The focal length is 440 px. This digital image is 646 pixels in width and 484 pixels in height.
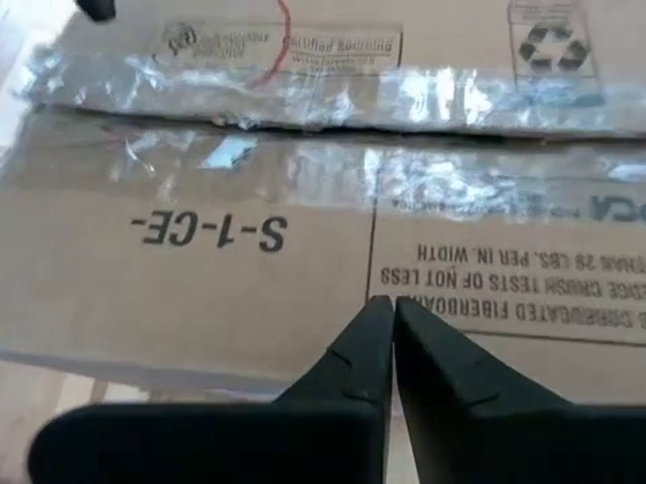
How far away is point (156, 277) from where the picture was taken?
0.120m

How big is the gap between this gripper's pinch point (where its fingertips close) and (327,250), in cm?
2.6

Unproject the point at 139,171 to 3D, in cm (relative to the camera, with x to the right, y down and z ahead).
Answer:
(-5.6, -2.2, 13.8)

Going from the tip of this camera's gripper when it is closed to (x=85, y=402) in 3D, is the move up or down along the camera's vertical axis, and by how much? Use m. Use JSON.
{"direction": "down", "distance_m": 0.070}

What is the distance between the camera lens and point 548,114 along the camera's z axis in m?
0.125

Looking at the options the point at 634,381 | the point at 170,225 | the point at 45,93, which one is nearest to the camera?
the point at 634,381

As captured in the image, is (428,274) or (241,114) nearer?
(428,274)

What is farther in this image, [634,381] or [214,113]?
[214,113]

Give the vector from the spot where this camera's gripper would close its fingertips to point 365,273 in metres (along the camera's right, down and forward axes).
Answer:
(-0.007, -0.011, 0.006)

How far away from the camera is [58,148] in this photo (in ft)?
0.480

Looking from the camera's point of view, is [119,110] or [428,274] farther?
[119,110]

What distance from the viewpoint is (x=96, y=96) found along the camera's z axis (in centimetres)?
15.2

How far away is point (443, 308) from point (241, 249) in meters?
0.056

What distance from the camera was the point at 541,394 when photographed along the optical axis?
0.193 ft

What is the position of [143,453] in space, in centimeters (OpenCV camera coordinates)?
(-1.4, 1.7, 3.6)

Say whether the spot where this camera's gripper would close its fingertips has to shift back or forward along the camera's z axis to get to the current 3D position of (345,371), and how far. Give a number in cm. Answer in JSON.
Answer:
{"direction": "back", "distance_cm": 4.2}

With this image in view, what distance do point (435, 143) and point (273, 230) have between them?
55 millimetres

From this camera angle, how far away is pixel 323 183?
0.416ft

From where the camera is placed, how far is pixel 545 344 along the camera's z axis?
0.102m

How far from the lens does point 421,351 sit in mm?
75

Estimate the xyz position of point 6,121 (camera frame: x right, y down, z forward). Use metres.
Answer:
(-0.236, -0.090, 0.342)

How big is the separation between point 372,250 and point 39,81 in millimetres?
133

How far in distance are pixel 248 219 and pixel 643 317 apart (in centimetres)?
10.6

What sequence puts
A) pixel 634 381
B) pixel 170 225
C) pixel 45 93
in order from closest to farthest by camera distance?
pixel 634 381
pixel 170 225
pixel 45 93

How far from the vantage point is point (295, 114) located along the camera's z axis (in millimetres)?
137

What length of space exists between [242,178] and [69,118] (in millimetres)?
69

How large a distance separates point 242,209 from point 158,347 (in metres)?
0.043
